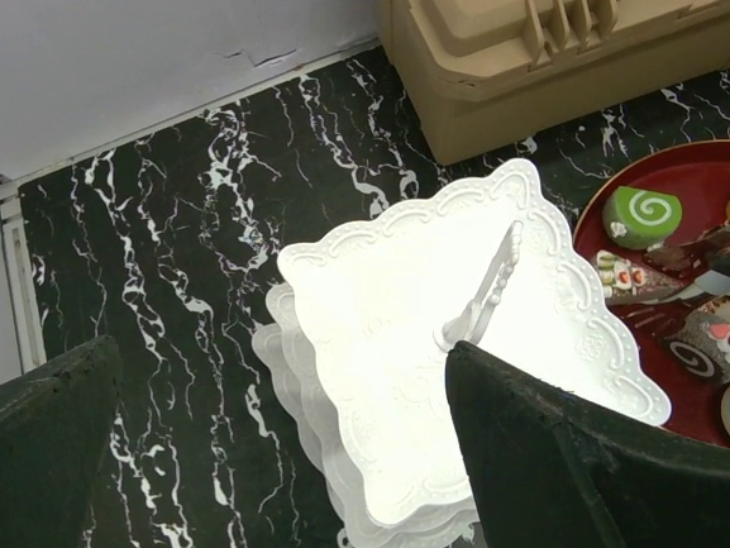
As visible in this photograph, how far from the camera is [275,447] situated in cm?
51.4

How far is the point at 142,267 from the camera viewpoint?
580 mm

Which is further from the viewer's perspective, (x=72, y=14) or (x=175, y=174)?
(x=175, y=174)

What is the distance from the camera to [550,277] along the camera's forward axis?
29.0cm

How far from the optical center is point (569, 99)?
21.92 inches

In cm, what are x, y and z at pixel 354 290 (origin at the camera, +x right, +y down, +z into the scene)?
(-0.6, 0.9, 28.8)

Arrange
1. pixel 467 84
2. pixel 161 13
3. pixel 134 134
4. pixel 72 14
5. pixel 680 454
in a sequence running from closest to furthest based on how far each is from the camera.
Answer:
1. pixel 680 454
2. pixel 467 84
3. pixel 72 14
4. pixel 161 13
5. pixel 134 134

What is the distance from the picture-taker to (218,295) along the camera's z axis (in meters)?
0.57

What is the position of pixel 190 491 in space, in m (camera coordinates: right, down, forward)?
(-0.167, 0.209, 0.503)

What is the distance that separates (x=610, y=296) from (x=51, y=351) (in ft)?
1.83

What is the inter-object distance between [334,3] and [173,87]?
210 millimetres

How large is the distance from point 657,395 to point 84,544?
50.2 centimetres

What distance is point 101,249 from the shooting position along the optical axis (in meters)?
0.59

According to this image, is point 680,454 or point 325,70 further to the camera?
point 325,70

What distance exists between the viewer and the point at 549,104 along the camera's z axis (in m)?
0.55

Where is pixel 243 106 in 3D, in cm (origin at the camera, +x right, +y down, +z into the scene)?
(-14.6, -20.0, 64.5)

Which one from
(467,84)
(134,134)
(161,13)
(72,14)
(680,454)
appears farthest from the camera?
(134,134)

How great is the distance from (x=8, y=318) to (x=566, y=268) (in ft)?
1.99

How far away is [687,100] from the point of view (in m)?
0.62

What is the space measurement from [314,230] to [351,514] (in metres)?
0.31

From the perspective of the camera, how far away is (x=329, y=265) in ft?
0.96

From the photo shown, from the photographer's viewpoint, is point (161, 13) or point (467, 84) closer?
point (467, 84)

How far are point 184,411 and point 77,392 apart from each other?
17.60 inches
